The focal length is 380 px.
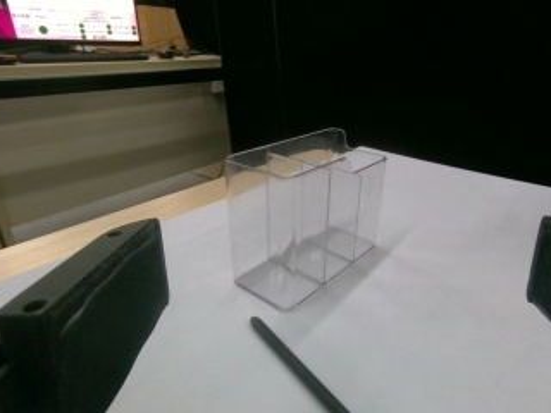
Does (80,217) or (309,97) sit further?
(80,217)

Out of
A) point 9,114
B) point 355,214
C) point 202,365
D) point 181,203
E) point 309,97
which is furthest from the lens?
point 9,114

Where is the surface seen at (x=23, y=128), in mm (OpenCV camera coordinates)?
(-825, -258, 1303)

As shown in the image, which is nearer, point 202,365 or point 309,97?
point 202,365

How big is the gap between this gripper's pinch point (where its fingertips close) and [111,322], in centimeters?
6.7

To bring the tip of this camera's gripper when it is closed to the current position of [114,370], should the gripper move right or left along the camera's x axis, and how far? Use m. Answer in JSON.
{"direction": "left", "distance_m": 0.049}

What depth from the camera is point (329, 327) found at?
0.24 meters

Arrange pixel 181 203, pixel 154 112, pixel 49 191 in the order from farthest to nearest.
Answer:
pixel 154 112 > pixel 49 191 > pixel 181 203

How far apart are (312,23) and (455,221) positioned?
34.89 inches

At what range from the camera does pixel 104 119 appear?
4.893 feet

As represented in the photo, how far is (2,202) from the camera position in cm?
131.0

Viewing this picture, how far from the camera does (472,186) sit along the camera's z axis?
0.47 metres

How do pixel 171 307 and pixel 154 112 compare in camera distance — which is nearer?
pixel 171 307

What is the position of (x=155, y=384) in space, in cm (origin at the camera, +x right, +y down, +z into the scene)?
(-6.5, 9.7, 21.0)

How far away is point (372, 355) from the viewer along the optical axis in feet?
0.73

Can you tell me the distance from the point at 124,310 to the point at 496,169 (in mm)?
861

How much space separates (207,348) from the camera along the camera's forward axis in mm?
233

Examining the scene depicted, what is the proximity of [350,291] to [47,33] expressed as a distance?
174.1 centimetres

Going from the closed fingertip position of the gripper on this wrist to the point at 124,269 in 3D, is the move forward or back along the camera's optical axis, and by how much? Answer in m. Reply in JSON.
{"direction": "back", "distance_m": 0.040}

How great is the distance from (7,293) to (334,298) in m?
0.24

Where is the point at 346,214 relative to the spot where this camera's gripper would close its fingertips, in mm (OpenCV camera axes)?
(34, -2, 168)

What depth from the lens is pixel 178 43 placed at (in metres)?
2.15

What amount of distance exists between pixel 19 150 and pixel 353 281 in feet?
4.55

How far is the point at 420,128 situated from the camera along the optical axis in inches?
34.68

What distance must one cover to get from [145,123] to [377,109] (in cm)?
104.7

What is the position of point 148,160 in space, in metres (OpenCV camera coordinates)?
(-0.545, -0.198, 1.680)

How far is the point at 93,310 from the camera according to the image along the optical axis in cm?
6.4
